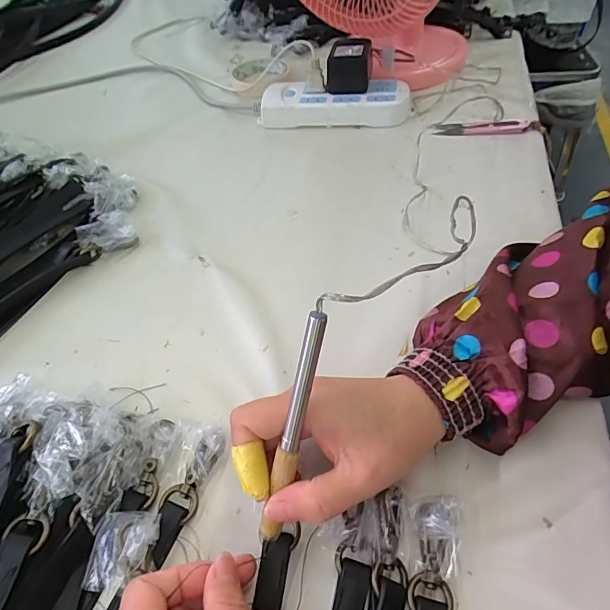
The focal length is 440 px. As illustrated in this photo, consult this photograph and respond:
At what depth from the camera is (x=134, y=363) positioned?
0.34 meters

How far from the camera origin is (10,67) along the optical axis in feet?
2.41

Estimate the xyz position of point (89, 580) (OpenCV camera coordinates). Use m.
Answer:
(-0.113, 0.144, 0.229)

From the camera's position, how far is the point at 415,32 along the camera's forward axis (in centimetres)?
57.4

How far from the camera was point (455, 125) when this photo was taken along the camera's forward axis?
514mm

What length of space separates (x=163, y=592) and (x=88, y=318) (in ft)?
0.79

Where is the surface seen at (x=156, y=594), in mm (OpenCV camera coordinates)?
(-69, 134, 203)

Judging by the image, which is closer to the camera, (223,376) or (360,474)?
(360,474)

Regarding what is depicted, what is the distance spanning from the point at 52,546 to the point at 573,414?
31.9cm

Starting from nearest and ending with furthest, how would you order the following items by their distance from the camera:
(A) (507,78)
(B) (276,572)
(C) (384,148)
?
(B) (276,572) < (C) (384,148) < (A) (507,78)

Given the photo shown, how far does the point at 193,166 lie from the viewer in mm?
509

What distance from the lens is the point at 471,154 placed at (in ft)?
1.58

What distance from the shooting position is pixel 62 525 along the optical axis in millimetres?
244

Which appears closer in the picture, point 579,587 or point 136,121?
point 579,587

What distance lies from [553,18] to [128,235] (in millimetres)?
1176

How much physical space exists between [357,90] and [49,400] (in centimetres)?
48.1

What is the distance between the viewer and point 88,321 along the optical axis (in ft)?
1.23

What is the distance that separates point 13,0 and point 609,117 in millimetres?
2077

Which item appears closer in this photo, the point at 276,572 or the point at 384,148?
the point at 276,572

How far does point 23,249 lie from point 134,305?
0.14m

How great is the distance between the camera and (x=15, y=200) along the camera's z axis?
17.50 inches

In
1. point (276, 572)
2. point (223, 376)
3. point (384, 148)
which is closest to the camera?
point (276, 572)

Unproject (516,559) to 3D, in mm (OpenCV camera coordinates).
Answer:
(112, 135, 231)
